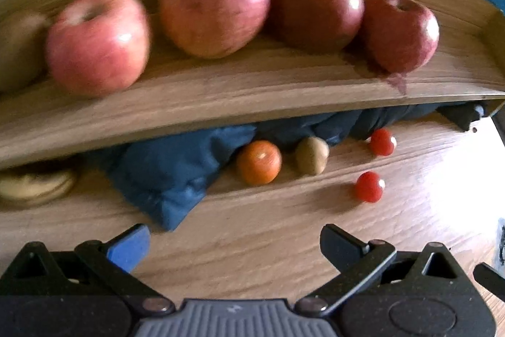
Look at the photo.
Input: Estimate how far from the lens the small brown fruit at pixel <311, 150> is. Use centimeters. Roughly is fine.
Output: Somewhere near 20 cm.
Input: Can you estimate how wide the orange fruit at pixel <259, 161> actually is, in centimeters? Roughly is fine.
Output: My estimate is 3 cm.
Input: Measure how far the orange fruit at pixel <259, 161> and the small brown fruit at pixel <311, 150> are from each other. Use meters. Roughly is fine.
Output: About 0.04 m apart.
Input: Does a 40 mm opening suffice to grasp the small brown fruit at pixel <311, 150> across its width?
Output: Yes.
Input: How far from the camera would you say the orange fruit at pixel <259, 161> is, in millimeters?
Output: Around 189 mm.
